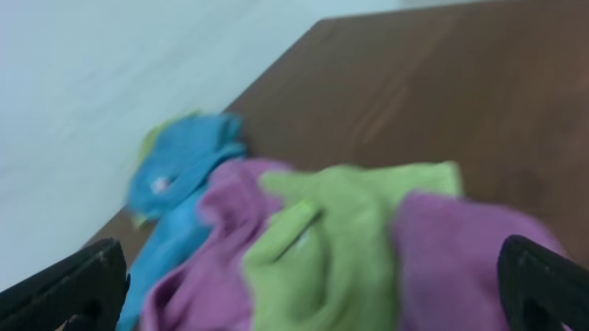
Prompt: The mauve cloth located at (197,306) left of the jaws?
Response: yes

Prompt: To reach the mauve cloth located at (197,306), does the lime-green cloth located at (318,261) need to go left or right, judging by the image?
Response: left

